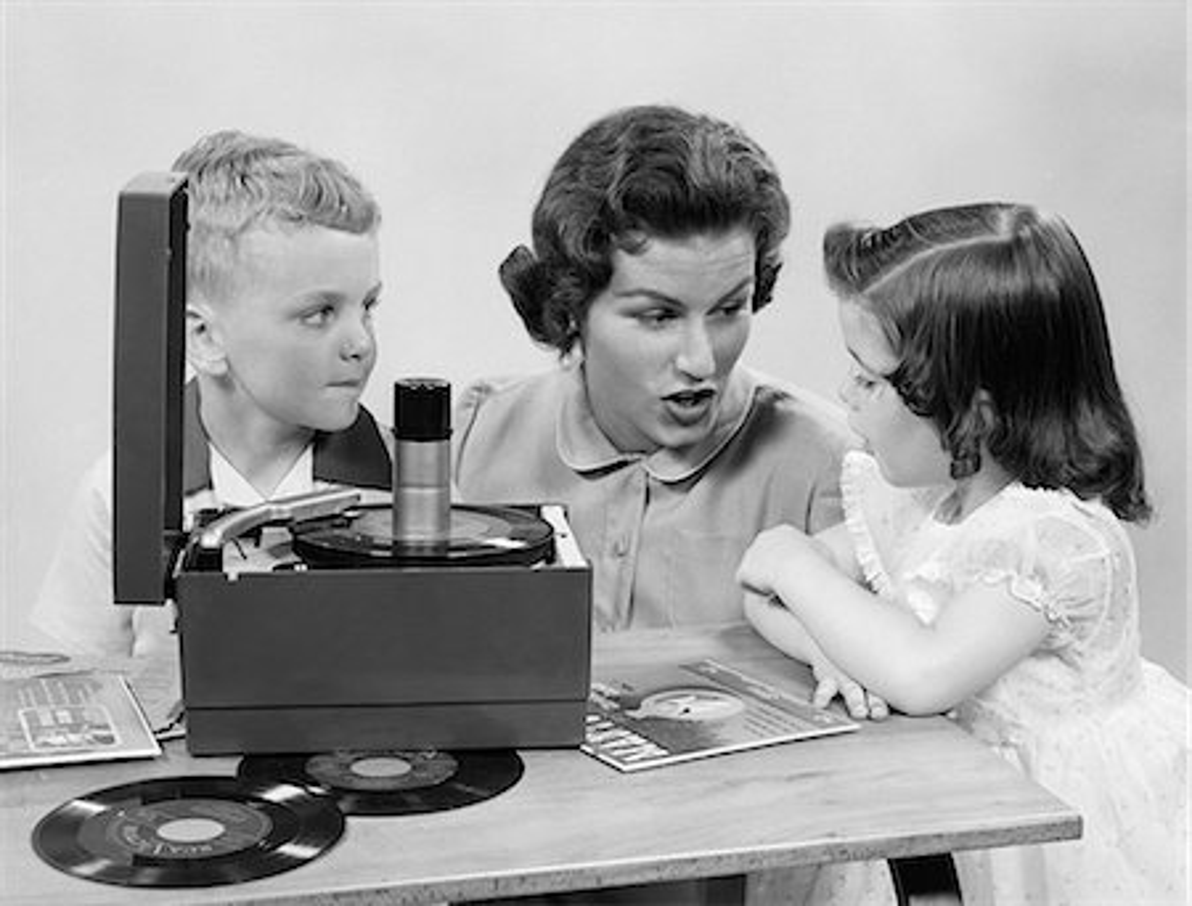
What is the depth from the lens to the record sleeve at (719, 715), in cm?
149.2
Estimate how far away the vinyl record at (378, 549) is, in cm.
138.6
